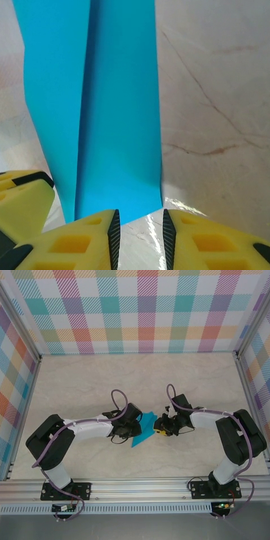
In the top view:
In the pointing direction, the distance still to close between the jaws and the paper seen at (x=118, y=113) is 1.0 inches.
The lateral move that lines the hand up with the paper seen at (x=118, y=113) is 0.4 inches to the left.
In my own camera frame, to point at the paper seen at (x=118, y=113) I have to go up.
